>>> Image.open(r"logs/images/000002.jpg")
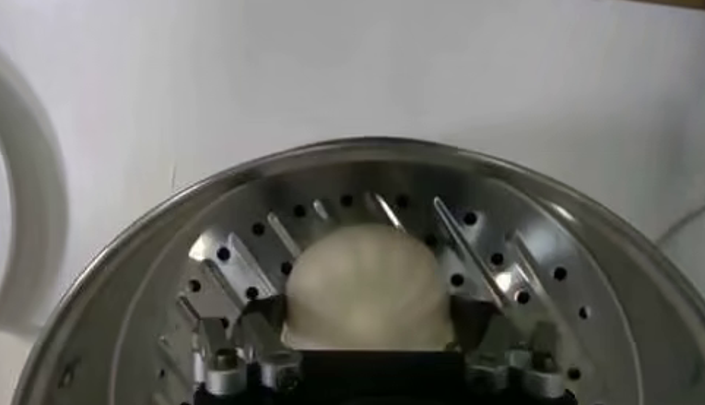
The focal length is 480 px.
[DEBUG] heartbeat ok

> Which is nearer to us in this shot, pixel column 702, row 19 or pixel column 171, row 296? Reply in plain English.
Pixel column 171, row 296 is the nearer one.
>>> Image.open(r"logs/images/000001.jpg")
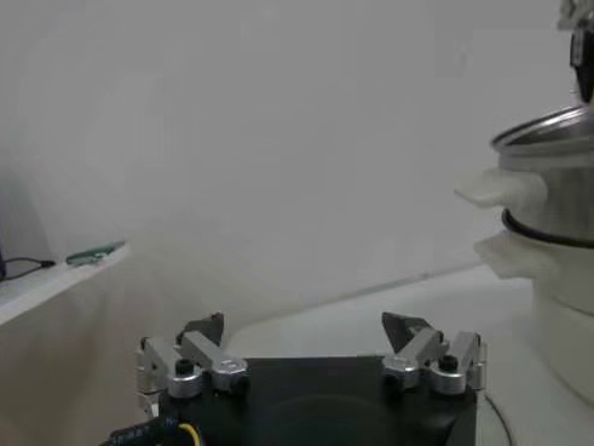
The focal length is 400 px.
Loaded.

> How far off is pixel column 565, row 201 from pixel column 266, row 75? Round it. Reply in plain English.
About 19 inches.
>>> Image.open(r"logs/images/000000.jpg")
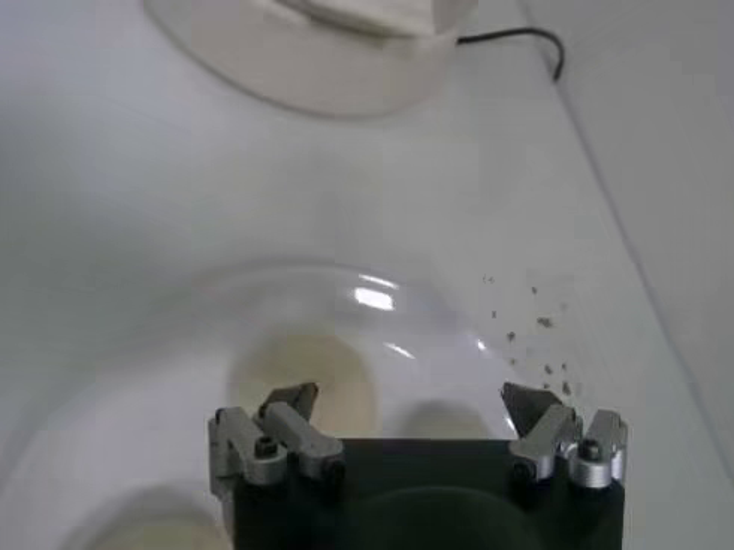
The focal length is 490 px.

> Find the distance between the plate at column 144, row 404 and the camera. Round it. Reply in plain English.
10 inches from the camera.
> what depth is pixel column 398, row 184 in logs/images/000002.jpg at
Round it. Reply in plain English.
It's roughly 10 inches from the lens.
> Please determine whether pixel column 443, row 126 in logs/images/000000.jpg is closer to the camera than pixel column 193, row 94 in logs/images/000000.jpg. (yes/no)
No
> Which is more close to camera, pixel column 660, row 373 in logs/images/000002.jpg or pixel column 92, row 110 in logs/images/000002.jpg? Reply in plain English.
That would be pixel column 660, row 373 in logs/images/000002.jpg.
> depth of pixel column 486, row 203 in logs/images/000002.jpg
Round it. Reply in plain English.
10 inches, roughly.
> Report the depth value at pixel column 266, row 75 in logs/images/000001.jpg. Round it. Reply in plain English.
I'd estimate 25 inches.
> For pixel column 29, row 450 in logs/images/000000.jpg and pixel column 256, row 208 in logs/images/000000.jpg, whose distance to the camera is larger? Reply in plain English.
Pixel column 256, row 208 in logs/images/000000.jpg.
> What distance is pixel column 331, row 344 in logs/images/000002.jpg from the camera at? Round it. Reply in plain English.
That's 9 inches.
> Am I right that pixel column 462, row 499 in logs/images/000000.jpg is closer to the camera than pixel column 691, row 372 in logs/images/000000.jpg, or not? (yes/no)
Yes
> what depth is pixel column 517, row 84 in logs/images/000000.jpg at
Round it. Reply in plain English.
It's roughly 22 inches from the lens.
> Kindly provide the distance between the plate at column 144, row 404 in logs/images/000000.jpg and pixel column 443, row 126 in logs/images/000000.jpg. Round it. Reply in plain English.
Around 14 inches.
